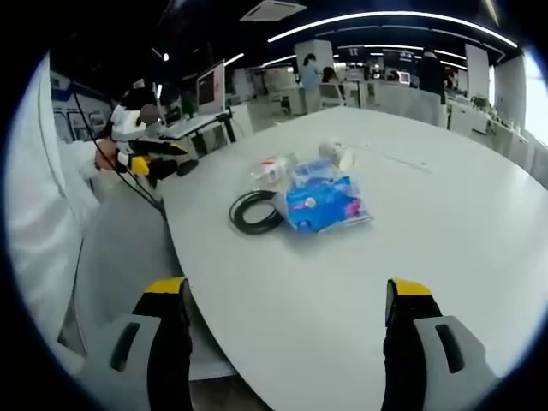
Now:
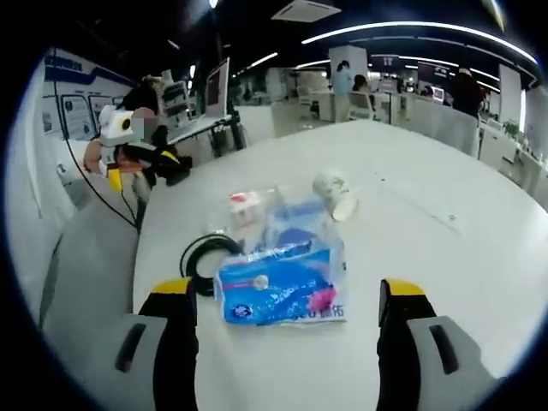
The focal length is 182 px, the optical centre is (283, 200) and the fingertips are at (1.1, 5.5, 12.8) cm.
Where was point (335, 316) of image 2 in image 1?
[365, 215]
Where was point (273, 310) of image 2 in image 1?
[324, 220]
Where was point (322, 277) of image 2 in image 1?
[348, 195]
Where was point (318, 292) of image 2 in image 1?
[349, 204]
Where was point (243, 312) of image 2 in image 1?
[305, 225]
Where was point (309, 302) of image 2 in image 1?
[346, 211]
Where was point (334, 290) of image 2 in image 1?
[359, 201]
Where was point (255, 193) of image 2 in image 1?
[280, 158]
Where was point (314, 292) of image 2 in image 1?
[347, 205]
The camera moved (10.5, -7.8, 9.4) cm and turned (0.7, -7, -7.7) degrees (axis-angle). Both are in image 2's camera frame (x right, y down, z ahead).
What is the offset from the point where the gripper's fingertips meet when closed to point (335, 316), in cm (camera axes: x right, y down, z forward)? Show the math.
Same point in image 1: (365, 215)
Lens distortion: too large to triangulate
Estimated depth ≈ 16.4 cm
Right of the camera ≈ 5.7 cm
Down from the camera ≈ 12.8 cm
Offset = (right, down, depth) − fingertips = (5.7, 12.8, 16.4) − (1.1, 5.5, 12.8) = (4.6, 7.3, 3.6) cm
Would the fingertips close on that exact spot? no
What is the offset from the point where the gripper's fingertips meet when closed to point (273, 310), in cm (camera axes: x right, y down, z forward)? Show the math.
Same point in image 1: (324, 220)
Lens distortion: too large to triangulate
Estimated depth ≈ 17.5 cm
Right of the camera ≈ -1.1 cm
Down from the camera ≈ 12.3 cm
Offset = (right, down, depth) − fingertips = (-1.1, 12.3, 17.5) − (1.1, 5.5, 12.8) = (-2.2, 6.8, 4.7) cm
Would the fingertips close on that exact spot? no
